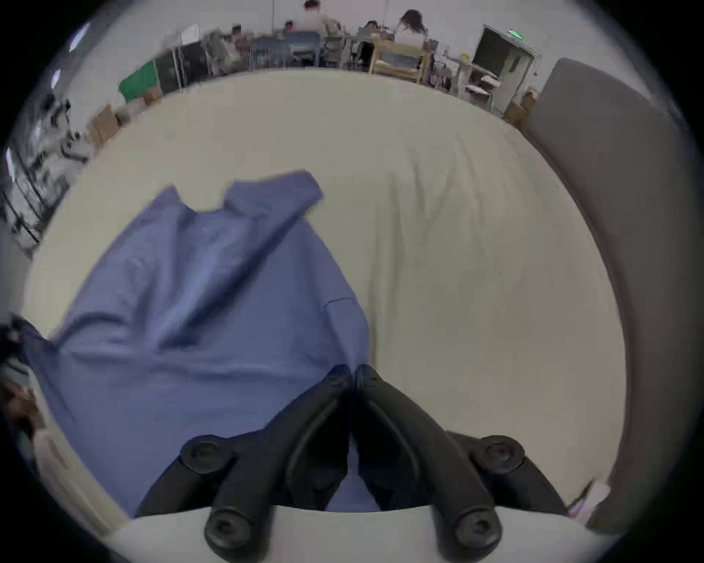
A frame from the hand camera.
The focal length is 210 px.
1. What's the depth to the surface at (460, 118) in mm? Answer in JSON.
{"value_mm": 481}
